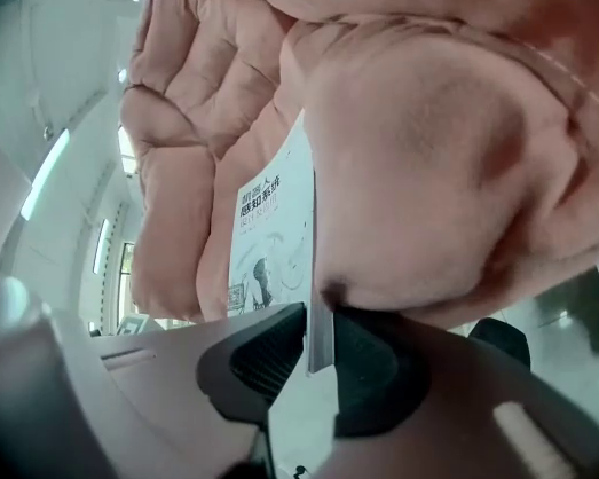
The image puts point column 164, row 157 at a depth of 0.329m.
The real-world distance between point column 218, row 254 and point column 164, row 157 is approximately 0.291m.
The straight-line distance between point column 198, row 291 and point column 258, row 78 is 0.389m.
The distance from the camera to point column 218, row 254 comes out to 0.266m.
The depth of point column 255, row 152 is 0.281m.
The depth offset of point column 220, row 139 relative to point column 243, row 99 is 0.066m.
From the lens, point column 258, row 78 is about 0.240m away.
